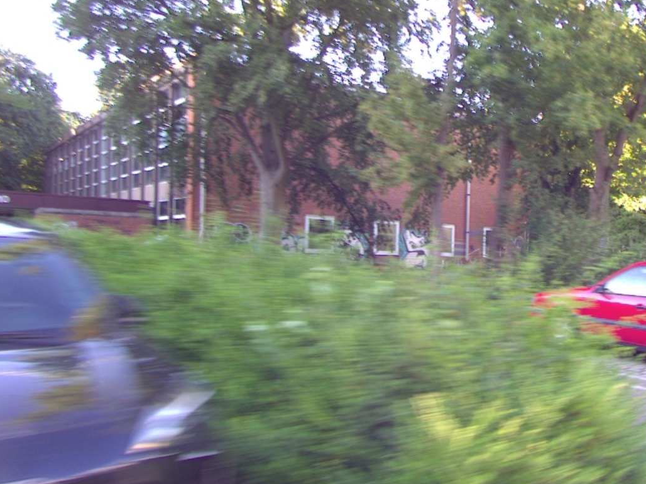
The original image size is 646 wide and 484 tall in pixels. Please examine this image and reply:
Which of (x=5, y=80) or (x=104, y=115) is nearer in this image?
(x=5, y=80)

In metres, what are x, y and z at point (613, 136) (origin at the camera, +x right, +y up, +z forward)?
(7.87, 2.79, 16.13)

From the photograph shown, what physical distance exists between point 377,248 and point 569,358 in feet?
60.5

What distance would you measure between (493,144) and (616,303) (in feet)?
16.1

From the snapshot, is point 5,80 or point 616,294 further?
point 616,294

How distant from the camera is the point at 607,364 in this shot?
7.57m

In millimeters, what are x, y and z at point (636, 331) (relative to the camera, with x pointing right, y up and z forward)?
(4219, -1150, 7876)

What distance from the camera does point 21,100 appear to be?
6.27m

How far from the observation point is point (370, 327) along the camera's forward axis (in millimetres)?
3803

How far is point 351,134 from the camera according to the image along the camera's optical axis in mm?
17688

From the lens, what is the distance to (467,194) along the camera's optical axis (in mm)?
32750

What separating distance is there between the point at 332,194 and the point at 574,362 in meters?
16.0

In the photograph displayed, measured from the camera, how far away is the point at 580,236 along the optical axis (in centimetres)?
1250

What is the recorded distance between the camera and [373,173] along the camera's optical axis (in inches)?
445

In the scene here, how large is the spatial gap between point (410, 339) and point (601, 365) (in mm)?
4518

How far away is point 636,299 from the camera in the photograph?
7900 mm

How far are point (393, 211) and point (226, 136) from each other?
23.4 feet

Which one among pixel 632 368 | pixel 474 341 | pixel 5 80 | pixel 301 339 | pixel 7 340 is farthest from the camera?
pixel 632 368

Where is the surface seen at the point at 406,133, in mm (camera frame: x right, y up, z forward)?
(1431, 1749, 10418)

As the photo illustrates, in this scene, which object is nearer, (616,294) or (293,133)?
(616,294)

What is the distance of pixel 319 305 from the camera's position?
4296 mm

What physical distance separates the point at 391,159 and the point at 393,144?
1.27ft

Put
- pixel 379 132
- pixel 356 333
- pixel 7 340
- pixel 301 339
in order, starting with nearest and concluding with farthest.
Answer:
pixel 7 340
pixel 356 333
pixel 301 339
pixel 379 132
